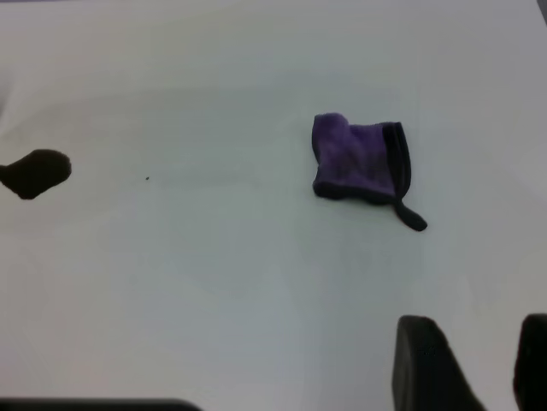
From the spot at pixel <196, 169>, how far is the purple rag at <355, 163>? Roughly 18.2 centimetres in a straight line.
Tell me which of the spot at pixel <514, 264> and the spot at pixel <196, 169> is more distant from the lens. The spot at pixel <196, 169> lies farther out.
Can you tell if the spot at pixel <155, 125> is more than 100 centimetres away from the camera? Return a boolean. false
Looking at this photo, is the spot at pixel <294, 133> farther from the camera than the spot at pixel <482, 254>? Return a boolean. true
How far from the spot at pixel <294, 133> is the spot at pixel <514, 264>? Best guess: 27.8 centimetres.
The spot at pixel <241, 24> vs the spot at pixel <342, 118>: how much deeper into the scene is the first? The spot at pixel <241, 24> is 13.7 centimetres farther back.
